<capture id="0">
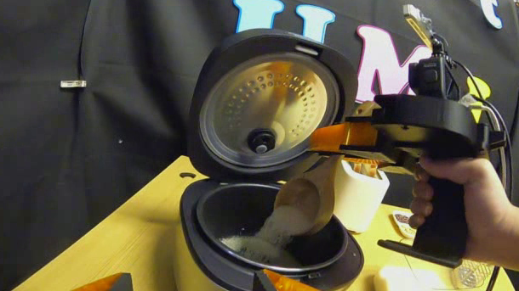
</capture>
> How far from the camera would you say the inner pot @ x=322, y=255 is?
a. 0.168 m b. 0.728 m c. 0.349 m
c
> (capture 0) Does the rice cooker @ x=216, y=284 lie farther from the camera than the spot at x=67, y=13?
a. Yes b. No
b
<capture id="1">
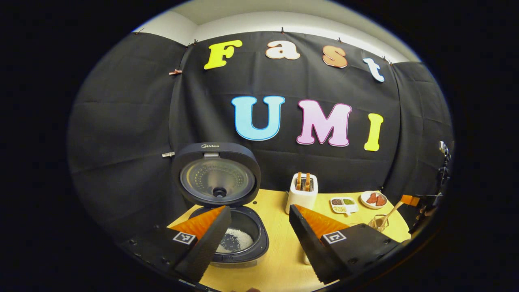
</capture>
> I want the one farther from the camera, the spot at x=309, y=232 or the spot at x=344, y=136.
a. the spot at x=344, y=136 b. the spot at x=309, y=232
a
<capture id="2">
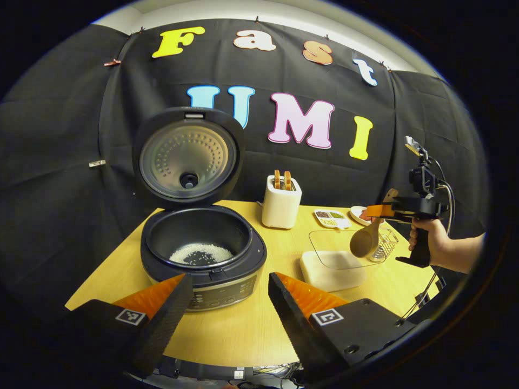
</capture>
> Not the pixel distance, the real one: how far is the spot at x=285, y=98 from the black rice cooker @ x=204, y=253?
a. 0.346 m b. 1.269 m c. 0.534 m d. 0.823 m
d
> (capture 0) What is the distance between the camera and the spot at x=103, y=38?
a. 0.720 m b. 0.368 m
a
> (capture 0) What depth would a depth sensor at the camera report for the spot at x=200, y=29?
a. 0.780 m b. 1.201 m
a
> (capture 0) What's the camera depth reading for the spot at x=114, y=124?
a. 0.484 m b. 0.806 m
b
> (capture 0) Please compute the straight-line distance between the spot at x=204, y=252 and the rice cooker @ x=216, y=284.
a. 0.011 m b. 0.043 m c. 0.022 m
b
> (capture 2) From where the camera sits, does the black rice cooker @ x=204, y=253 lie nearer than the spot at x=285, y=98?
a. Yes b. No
a
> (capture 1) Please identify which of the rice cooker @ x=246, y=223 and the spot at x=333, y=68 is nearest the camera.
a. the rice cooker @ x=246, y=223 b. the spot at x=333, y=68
a
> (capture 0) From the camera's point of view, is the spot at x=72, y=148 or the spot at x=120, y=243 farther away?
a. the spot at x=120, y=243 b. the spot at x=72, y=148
b
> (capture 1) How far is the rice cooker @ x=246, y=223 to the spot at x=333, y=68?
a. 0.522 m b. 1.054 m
b
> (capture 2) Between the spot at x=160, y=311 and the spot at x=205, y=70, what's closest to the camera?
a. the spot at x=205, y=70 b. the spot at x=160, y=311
b
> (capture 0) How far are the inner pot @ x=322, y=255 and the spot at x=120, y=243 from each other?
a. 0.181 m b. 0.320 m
b
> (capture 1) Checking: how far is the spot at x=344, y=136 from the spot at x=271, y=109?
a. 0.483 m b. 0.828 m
a
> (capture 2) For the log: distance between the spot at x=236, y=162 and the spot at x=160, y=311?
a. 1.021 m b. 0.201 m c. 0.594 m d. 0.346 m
d
